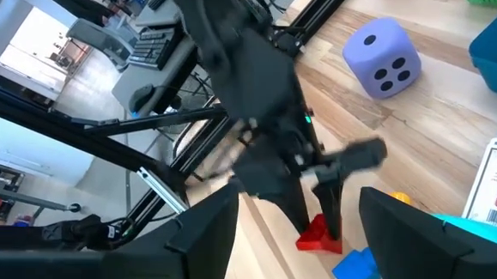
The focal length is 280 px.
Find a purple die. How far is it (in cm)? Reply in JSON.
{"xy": [380, 54], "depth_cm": 35.3}
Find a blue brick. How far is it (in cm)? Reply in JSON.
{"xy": [355, 270], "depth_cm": 30.3}
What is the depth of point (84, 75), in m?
4.751
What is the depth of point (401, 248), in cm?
7.7
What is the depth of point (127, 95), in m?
1.061
